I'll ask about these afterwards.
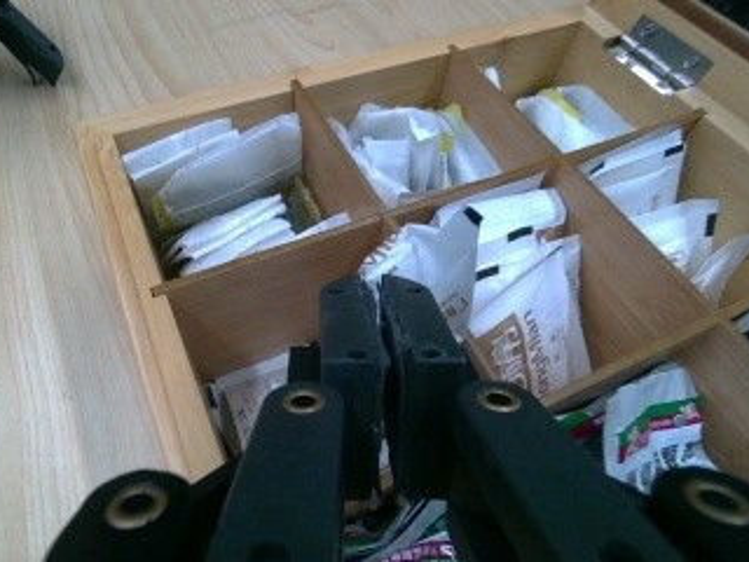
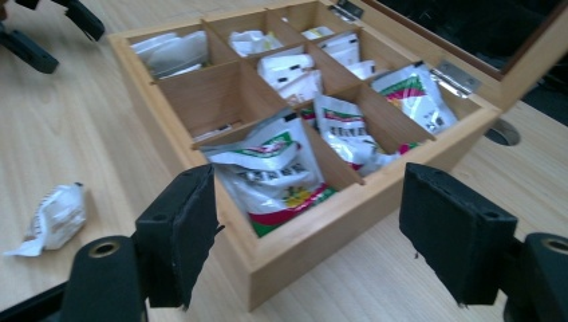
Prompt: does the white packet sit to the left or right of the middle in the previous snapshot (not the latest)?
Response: Right

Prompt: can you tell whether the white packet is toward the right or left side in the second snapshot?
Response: Left

